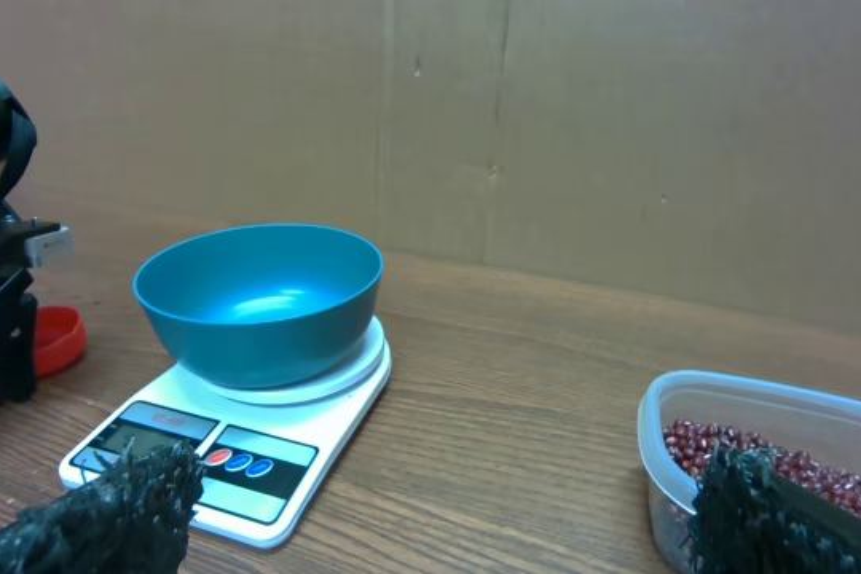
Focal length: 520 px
Question: Straight-line distance, gripper fingertips to the blue bowl at pixel (257, 294) (cm)?
Answer: 38.9 cm.

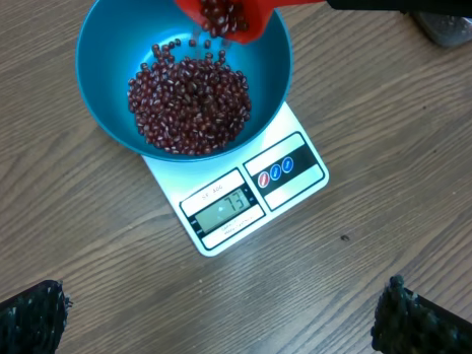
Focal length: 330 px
Question: Straight-line distance, gripper fingertips to the white scale at pixel (228, 192) (cm)?
Answer: 22.8 cm.

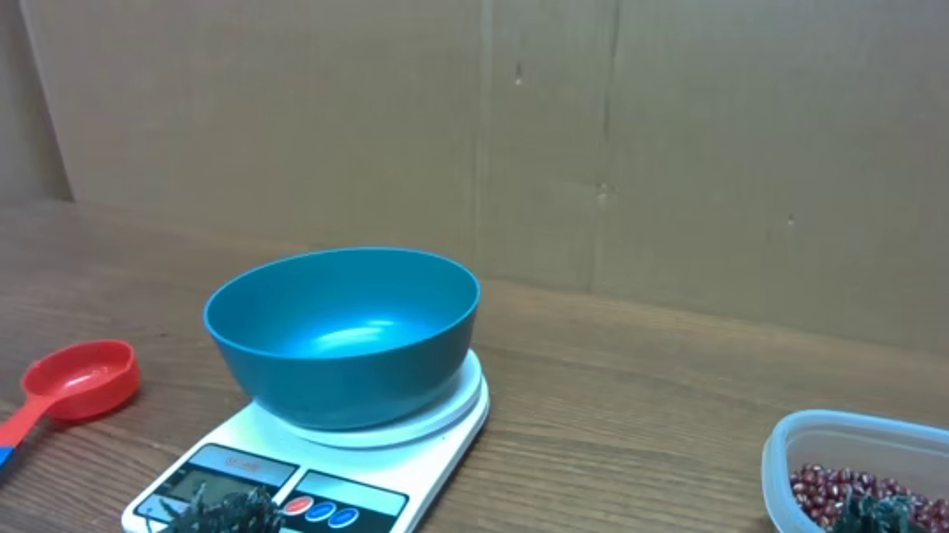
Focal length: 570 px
Question: Straight-line distance, gripper fingertips to the blue bowl at pixel (341, 323) (cm)?
Answer: 38.9 cm.

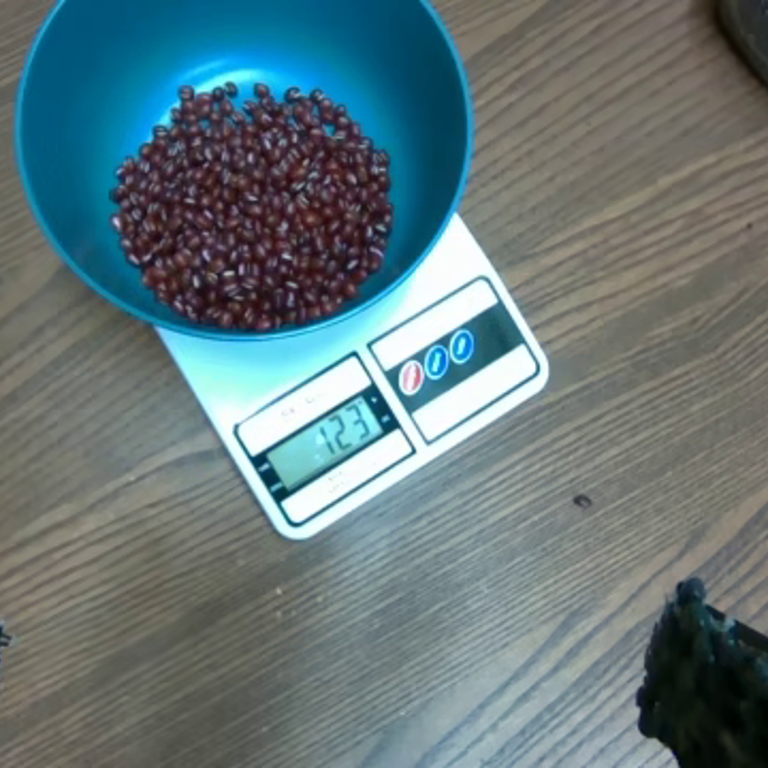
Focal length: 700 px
Question: Straight-line distance, gripper fingertips to the white scale at pixel (342, 404) (cm)?
Answer: 22.8 cm.

